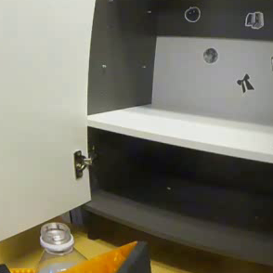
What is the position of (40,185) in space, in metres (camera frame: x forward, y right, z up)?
(0.520, -0.179, -0.101)

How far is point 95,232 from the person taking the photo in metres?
0.714

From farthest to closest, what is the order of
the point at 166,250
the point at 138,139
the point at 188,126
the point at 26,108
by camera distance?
the point at 138,139, the point at 166,250, the point at 188,126, the point at 26,108

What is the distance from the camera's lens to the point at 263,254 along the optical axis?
1.507 feet

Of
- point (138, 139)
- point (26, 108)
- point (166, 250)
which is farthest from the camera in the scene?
point (138, 139)

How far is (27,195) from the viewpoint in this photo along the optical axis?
1.629ft

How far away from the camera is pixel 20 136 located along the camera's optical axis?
18.40 inches

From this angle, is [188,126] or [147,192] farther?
[147,192]

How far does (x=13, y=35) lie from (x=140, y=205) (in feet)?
1.508

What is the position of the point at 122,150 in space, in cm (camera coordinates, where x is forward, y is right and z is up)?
(71.4, -3.5, -3.7)

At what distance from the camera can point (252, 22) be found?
578 mm

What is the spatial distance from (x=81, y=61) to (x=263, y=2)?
0.421m

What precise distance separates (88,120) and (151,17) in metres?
0.336

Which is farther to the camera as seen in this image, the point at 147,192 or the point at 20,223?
the point at 147,192

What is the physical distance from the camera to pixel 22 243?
25.82 inches

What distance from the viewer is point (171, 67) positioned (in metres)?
0.721

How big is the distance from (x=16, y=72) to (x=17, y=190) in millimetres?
219

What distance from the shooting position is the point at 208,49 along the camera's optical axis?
2.147ft

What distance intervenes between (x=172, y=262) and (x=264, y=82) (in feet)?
1.640

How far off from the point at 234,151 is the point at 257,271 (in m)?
0.344

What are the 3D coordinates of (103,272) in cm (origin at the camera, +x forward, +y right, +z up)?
(12.2, -1.9, -6.9)

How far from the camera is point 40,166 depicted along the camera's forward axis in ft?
1.683

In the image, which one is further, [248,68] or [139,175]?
[139,175]
